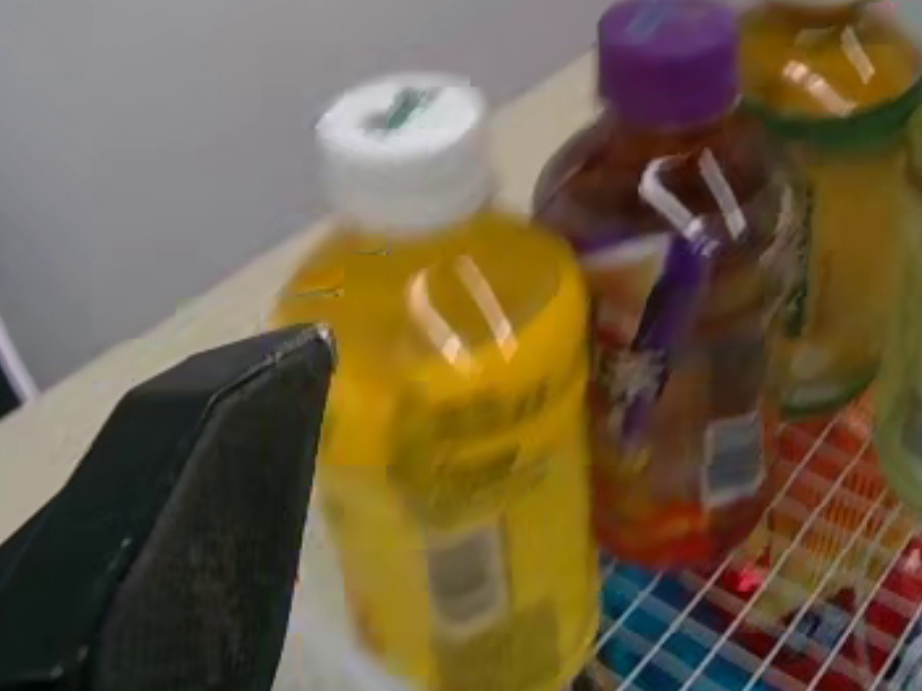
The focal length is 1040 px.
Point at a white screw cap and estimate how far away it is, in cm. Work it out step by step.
Location: (400, 143)
Endpoints: (322, 163), (486, 144)
Span in the image = sqrt((486 - 322)^2 + (163 - 144)^2) = 165 px
Real span: about 3.0 cm
Distance from the camera = focal length * real span / span in the image = 1040 * 3.0 / 165 = 18.9 cm
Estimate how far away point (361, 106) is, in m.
0.190
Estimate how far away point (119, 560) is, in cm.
6.2
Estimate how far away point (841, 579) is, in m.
0.342
